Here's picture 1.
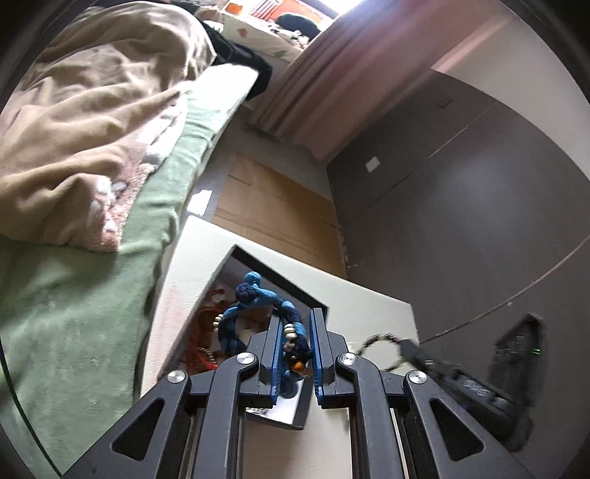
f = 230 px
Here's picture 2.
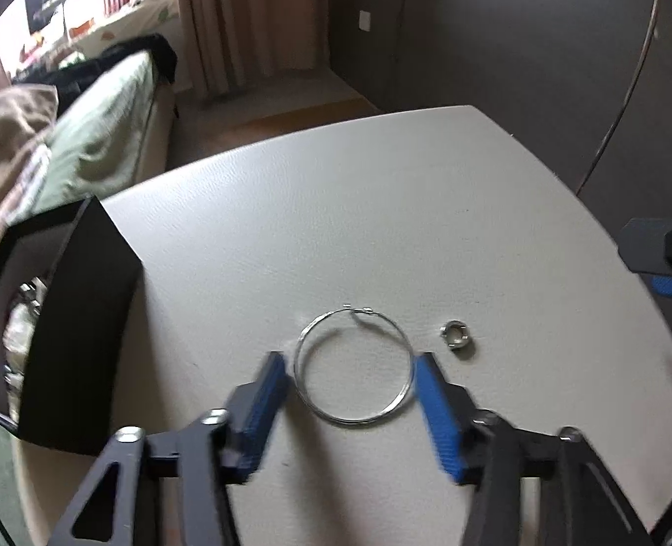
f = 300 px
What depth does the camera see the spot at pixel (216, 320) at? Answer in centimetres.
About 13.4 cm
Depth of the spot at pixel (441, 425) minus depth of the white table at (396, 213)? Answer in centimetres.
About -9.0 cm
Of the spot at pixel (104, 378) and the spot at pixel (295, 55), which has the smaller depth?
The spot at pixel (104, 378)
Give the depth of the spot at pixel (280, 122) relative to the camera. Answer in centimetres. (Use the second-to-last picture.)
About 127.6 cm
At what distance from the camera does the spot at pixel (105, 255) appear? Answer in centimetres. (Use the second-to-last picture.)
About 14.9 cm
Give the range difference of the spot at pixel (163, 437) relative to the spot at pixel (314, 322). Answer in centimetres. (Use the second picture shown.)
About -6.5 cm
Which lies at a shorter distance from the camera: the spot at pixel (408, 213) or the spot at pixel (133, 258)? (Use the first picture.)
The spot at pixel (133, 258)
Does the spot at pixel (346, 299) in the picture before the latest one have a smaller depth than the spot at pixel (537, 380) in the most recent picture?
No
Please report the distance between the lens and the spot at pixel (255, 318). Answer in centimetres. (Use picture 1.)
About 18.7 cm
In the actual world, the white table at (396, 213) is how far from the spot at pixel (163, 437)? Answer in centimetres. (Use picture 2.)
About 15.3 cm
